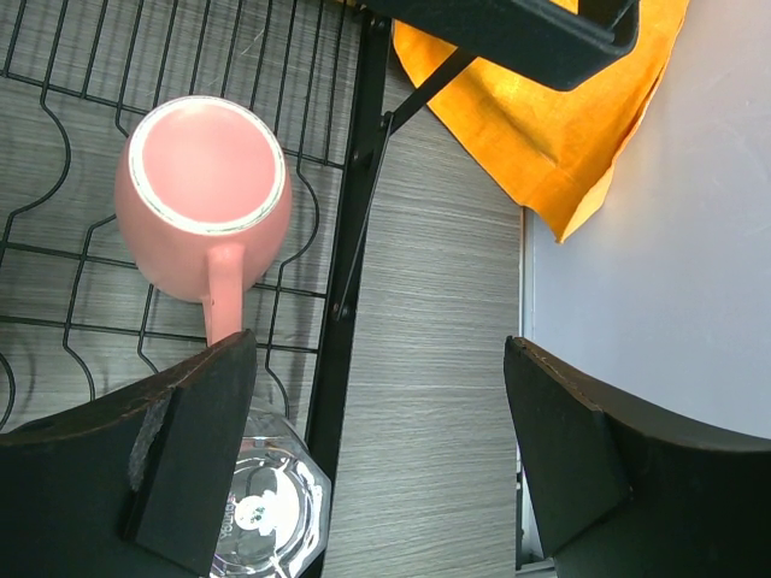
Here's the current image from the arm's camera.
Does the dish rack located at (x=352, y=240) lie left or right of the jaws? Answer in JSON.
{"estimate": "left"}
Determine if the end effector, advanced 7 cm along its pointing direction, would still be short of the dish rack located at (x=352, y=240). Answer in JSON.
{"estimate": true}
